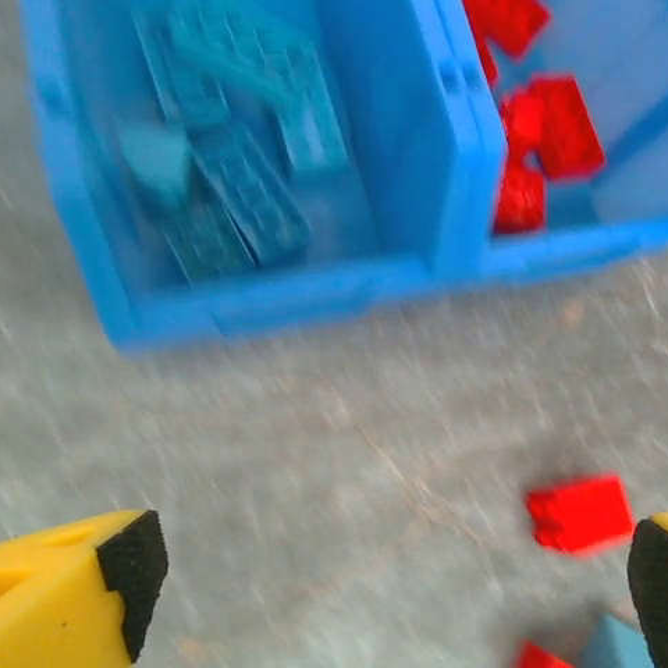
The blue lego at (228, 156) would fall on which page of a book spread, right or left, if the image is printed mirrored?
right
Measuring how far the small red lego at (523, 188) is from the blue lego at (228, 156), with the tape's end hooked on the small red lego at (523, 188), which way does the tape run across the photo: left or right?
left
